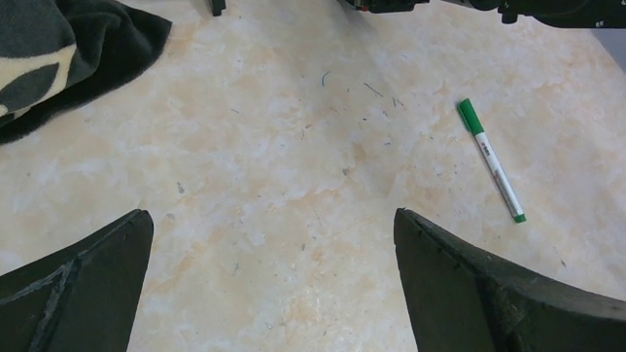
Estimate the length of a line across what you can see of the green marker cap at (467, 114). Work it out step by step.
Physical size ≈ 3.9 cm
Endpoints: (461, 101), (477, 133)
Size in pixels = sqrt((477 - 461)^2 + (133 - 101)^2) = 36 px
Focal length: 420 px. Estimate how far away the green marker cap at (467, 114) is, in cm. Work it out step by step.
Distance = focal length * physical size / size in pixels = 420 * 3.9 / 36 = 45.5 cm
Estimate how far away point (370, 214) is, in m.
0.390
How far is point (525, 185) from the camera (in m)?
0.448
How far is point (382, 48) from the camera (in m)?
0.468
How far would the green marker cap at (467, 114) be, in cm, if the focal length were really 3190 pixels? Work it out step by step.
Distance = focal length * physical size / size in pixels = 3190 * 3.9 / 36 = 345.6 cm
